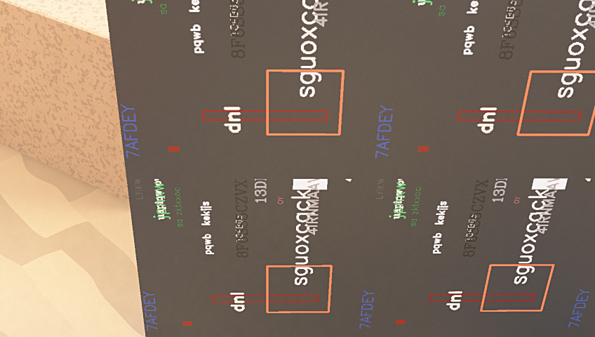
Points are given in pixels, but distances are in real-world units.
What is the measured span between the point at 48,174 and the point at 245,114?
0.806ft

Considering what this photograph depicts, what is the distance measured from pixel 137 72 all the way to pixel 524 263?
11.9cm

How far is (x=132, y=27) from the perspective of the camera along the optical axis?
0.198 m

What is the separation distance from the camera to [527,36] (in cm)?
20.2

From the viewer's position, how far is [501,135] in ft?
0.717

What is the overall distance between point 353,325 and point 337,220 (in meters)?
0.041

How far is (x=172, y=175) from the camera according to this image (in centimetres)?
22.3

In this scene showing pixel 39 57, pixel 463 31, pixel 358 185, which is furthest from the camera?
pixel 39 57

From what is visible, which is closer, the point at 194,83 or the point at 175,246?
the point at 194,83

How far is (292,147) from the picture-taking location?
219mm

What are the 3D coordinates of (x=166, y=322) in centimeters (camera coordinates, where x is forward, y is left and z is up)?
(25.5, 3.8, -4.5)

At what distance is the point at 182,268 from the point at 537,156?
0.329ft

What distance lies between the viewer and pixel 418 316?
25.7 cm

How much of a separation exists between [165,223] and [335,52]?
0.067m

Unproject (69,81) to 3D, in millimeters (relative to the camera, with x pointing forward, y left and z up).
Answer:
(392, 102, 39)

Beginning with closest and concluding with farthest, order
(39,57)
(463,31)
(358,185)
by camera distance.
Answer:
(463,31) < (358,185) < (39,57)

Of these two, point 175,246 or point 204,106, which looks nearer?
point 204,106

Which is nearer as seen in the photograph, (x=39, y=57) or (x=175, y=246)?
(x=175, y=246)

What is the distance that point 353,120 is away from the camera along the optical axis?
215 mm

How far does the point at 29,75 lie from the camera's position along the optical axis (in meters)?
0.406

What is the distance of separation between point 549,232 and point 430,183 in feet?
0.126

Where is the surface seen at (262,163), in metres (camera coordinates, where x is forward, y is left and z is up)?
(0.222, 0.009, 0.001)

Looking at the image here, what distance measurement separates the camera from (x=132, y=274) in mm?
376
